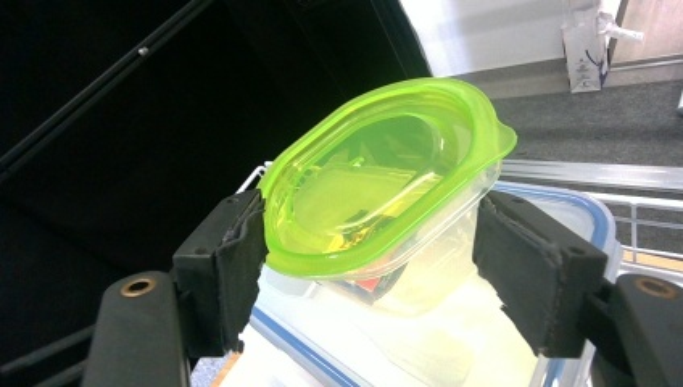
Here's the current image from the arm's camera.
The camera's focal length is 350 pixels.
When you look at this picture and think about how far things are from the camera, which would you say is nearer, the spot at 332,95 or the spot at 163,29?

the spot at 163,29

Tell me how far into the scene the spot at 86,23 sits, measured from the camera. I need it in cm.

91.2 cm

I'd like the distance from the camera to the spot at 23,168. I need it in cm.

89.1 cm

